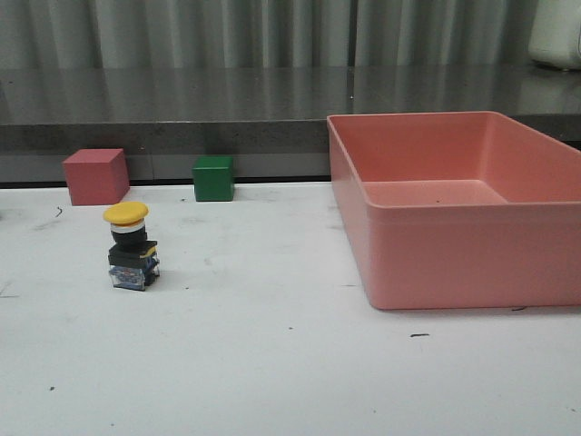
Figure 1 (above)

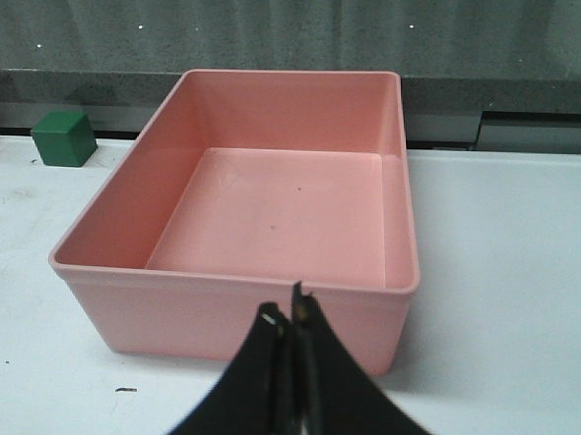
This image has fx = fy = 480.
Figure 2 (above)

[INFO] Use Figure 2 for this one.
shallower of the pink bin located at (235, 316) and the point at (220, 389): point at (220, 389)
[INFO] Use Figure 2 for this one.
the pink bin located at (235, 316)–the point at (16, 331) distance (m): 0.204
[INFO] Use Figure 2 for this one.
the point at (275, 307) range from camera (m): 0.113
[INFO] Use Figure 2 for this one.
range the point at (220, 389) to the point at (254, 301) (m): 0.233
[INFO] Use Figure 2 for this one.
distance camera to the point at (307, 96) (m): 0.545
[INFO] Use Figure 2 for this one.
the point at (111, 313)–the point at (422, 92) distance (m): 0.396
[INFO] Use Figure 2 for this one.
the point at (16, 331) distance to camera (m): 0.400
